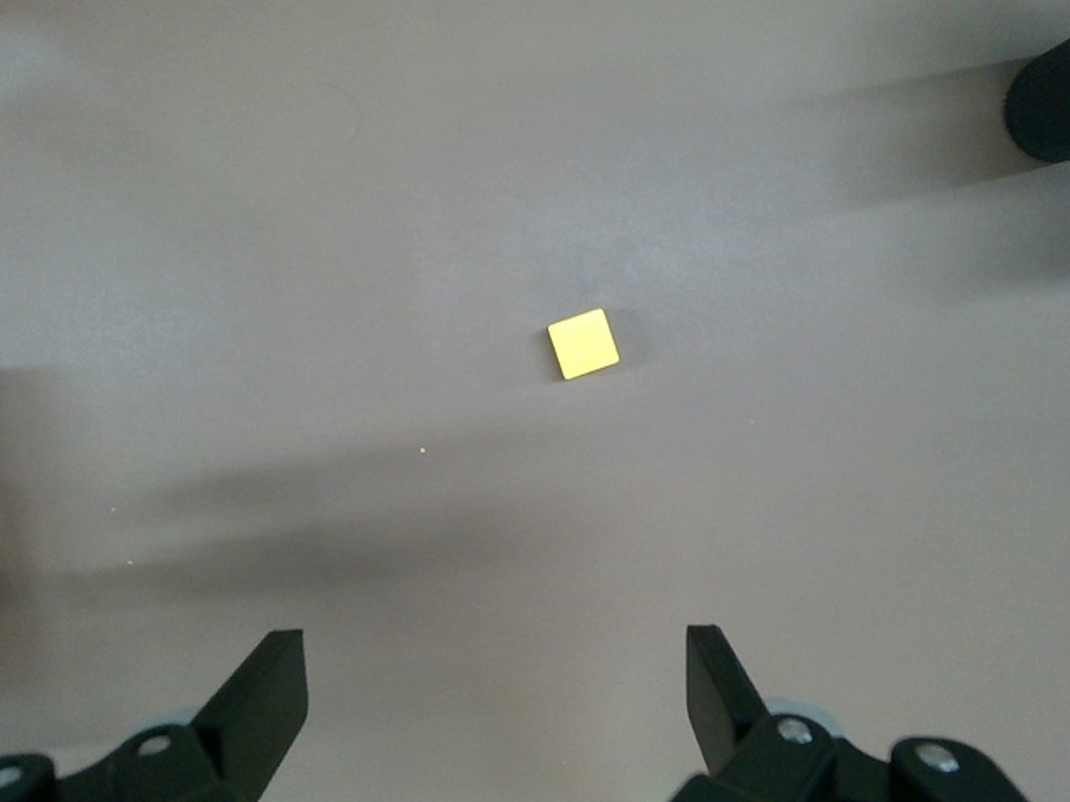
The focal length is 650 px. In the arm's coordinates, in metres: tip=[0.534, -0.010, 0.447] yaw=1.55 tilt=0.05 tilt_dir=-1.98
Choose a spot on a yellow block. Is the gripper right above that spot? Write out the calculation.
Yellow block: at (585, 346)
Spot straight below the gripper: (544, 420)
Offset right in the image: about 0.039 m
Offset up in the image: about 0.069 m
Image right, in the arm's axes = (cos(yaw), sin(yaw)) = (cos(1.55), sin(1.55)) = (0.021, 1.000)
Image up, in the arm's axes = (-sin(yaw), cos(yaw)) = (-1.000, 0.021)
Move = offset right * image right + offset up * image up = 0.039 * (0.021, 1.000) + 0.069 * (-1.000, 0.021) = (-0.068, 0.040) m
Target = tip + move = (0.534, -0.010) + (-0.068, 0.040) = (0.466, 0.030) m
Distance to move = sqrt((-0.068)^2 + 0.040^2) = 0.079 m
Lined up (within 0.02 m)? 0.079 >= 0.02, so no
